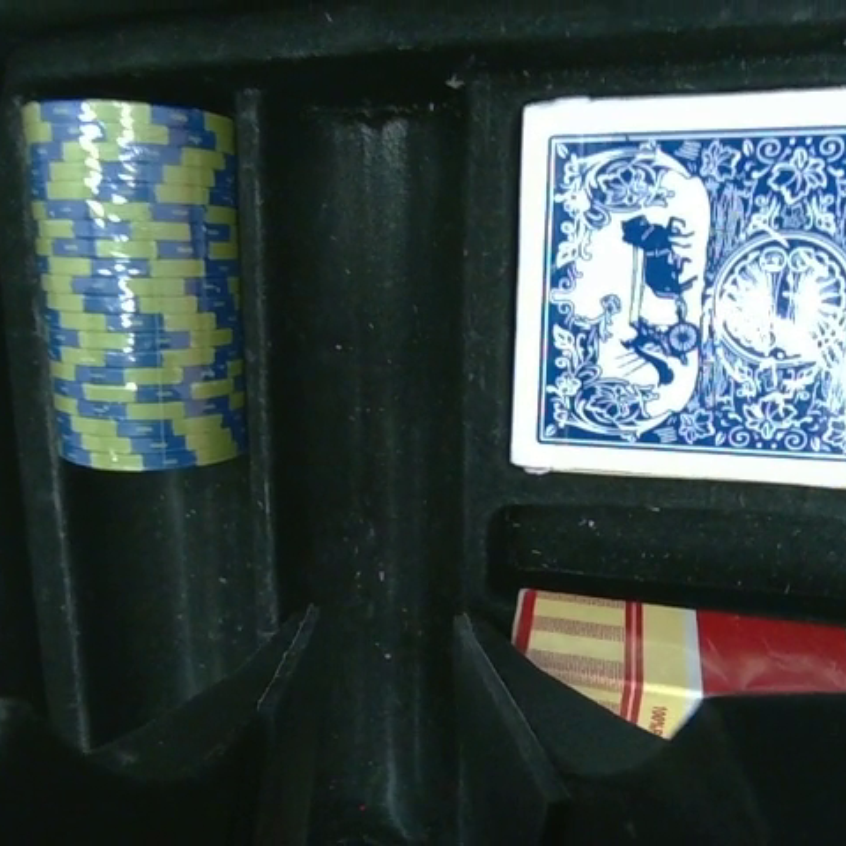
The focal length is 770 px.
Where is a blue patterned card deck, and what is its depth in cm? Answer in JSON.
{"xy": [818, 256], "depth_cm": 12.4}
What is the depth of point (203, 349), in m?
0.146
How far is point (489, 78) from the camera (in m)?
0.131
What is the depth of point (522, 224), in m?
0.135
